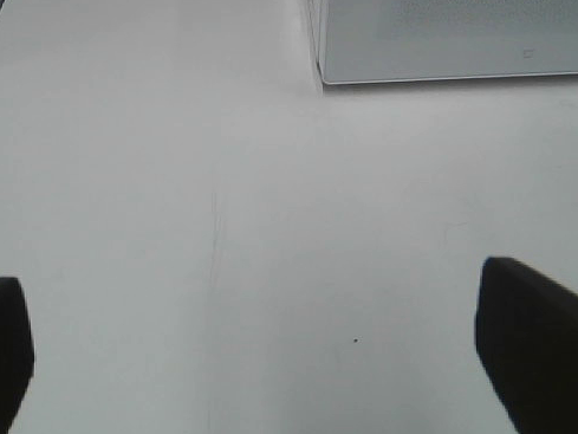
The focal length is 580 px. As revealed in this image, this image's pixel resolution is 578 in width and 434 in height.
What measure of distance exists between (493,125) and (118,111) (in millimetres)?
335

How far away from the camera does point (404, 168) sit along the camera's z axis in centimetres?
48.3

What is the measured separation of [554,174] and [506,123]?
2.47 inches

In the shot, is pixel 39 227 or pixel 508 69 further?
pixel 508 69

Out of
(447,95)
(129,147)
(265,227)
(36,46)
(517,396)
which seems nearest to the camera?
(517,396)

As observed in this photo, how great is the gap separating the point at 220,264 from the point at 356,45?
0.220m

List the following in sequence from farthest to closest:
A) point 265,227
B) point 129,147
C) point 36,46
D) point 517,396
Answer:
point 36,46 > point 129,147 > point 265,227 > point 517,396

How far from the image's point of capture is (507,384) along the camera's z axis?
11.6 centimetres

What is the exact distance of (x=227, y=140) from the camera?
504mm

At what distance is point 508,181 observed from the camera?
474 millimetres

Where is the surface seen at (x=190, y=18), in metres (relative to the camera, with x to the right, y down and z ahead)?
(-0.106, -0.216, 0.615)

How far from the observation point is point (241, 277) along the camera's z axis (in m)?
0.422

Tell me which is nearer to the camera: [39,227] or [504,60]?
[39,227]

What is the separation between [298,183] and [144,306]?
0.155 meters

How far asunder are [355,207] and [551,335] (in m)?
0.361

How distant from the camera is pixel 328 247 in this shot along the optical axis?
437 millimetres

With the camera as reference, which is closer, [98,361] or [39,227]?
[98,361]

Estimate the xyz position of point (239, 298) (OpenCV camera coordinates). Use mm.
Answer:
(-35, 57, 412)

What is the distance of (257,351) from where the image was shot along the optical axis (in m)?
0.389

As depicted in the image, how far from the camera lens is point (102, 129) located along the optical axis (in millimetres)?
514

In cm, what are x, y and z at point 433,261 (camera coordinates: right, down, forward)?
(10.3, 3.2, 43.0)

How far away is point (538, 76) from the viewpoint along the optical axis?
0.548 meters

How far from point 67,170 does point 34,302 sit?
12.4 centimetres
